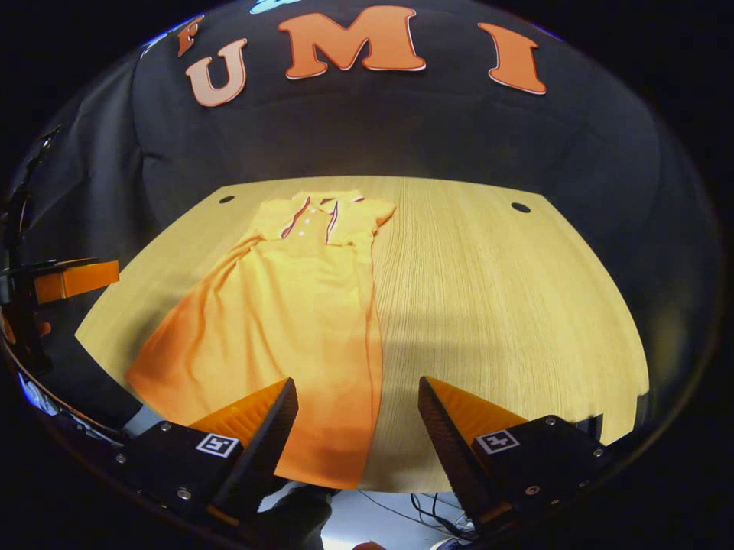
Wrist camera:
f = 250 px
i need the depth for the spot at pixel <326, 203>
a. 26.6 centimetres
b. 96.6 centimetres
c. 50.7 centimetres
c
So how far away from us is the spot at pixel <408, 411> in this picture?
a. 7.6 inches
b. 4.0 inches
a
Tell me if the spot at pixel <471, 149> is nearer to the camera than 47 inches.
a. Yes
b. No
a
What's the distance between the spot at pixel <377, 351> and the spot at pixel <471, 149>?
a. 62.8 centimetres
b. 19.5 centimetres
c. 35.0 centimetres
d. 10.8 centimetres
a
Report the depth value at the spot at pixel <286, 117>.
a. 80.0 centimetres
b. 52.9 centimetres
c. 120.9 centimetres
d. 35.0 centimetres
b
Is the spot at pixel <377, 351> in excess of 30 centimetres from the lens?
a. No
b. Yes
a
